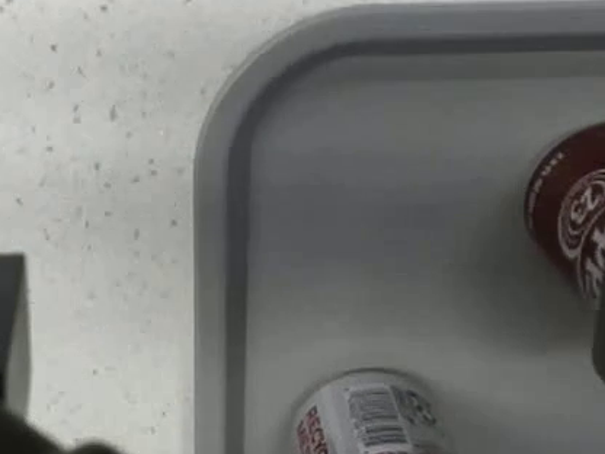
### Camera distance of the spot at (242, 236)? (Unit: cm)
38.5

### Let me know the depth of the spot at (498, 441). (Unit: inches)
17.3

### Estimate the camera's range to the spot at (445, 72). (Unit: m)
0.375

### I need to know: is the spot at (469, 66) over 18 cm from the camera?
Yep.

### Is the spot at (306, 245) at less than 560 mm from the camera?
Yep.

